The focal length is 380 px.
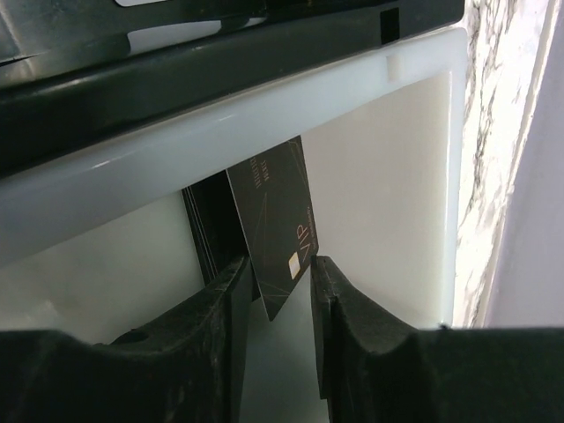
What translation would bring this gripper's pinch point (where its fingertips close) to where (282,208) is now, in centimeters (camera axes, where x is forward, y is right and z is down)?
(1.7, 0.0, -2.1)

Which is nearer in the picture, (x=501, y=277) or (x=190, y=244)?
(x=190, y=244)

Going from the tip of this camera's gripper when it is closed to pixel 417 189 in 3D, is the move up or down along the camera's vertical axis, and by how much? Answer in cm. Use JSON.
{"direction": "up", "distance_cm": 2.7}

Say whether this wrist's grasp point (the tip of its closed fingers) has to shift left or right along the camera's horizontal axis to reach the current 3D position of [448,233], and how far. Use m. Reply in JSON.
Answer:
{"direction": "right", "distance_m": 0.060}

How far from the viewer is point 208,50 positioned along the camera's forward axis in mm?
64

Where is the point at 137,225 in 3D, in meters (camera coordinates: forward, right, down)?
(0.143, -0.053, 0.005)

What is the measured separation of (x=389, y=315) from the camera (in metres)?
0.08

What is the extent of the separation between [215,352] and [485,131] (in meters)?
0.30

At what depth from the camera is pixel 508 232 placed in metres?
0.41

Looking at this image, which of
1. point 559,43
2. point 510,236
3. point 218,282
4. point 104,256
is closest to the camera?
point 218,282

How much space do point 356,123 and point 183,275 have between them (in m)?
0.09

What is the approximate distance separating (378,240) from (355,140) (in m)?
0.04

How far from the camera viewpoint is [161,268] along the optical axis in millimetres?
154

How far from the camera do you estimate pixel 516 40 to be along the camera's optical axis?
298mm

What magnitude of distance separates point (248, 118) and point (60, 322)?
0.11 m

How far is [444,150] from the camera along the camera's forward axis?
0.12 m

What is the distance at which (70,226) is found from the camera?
5.7 cm

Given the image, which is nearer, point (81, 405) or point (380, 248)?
point (81, 405)

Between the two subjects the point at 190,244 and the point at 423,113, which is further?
the point at 190,244

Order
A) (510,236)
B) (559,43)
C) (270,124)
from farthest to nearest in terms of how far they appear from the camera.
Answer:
(510,236) > (559,43) > (270,124)

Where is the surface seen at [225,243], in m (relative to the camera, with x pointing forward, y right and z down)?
(0.163, -0.024, 0.014)

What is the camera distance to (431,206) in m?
0.13

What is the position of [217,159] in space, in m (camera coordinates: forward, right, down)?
(0.069, -0.011, -0.009)

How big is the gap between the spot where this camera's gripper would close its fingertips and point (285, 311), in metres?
0.06

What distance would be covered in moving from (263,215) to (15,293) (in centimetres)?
8.8

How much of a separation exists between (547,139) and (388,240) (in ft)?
1.04

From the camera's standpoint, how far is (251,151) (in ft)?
0.24
